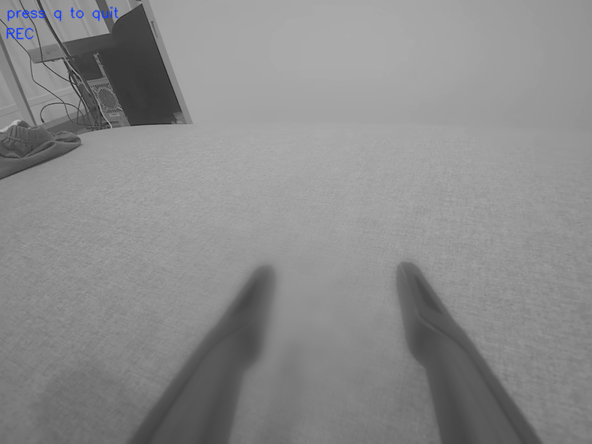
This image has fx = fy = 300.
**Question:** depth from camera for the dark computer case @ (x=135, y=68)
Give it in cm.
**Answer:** 117.4cm

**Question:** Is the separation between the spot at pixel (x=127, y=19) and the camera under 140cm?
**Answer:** yes

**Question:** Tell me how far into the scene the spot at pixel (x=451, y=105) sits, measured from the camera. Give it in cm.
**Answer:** 54.8cm

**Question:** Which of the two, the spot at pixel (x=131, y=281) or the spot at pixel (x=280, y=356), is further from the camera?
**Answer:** the spot at pixel (x=131, y=281)

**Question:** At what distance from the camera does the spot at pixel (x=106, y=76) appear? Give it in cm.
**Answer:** 116.4cm

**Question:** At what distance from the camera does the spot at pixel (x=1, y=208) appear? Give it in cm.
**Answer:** 30.3cm

